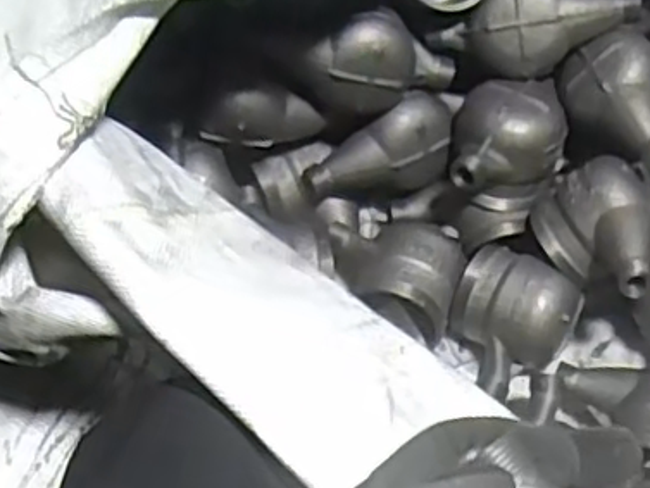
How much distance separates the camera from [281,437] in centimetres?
43.3

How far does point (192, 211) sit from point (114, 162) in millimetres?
49

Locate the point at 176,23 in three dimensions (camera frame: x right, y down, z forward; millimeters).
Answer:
(-97, -146, 681)

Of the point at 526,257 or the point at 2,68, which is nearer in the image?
the point at 2,68

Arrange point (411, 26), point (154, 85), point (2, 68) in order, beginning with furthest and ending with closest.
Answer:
point (411, 26)
point (154, 85)
point (2, 68)

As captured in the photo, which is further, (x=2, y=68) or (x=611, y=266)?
(x=611, y=266)

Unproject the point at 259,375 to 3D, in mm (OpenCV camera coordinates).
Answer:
(-29, 59, 458)

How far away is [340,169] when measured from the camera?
771 mm

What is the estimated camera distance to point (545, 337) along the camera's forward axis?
72.5cm

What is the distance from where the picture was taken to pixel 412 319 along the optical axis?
73.3 cm

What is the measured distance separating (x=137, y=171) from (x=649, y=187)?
1.260 feet

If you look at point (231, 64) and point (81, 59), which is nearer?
point (81, 59)

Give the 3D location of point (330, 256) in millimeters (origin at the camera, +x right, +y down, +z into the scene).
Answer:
(4, 9, 756)

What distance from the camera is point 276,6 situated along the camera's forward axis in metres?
0.72

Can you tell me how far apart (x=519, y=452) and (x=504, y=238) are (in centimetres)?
49.1

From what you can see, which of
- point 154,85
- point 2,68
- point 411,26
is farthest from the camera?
point 411,26

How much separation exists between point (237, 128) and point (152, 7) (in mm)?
224

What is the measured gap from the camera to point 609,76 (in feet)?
2.36

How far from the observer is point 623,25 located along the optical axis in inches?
28.93

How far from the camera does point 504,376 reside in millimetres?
741

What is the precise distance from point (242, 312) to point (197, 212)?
77 millimetres

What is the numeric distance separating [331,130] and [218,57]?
113 mm

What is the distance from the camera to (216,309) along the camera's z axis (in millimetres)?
475
